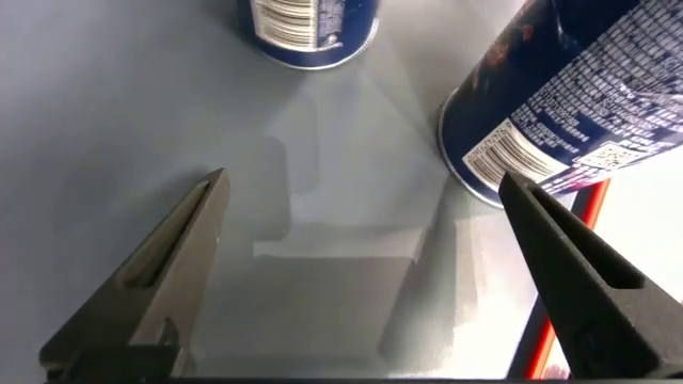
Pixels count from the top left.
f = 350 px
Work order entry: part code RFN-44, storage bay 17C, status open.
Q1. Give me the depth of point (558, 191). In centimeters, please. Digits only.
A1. 12.7

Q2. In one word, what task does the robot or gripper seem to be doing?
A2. Grasping

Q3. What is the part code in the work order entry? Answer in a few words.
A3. RFN-44

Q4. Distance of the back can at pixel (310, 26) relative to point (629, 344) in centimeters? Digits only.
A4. 13.8

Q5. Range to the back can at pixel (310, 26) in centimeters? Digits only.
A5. 13.8

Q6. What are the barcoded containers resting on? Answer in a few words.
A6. A shiny grey surface

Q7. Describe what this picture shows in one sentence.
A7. Two dark gripper fingers reach over a shiny grey surface towards two dark blue cans with printed labels and barcodes.

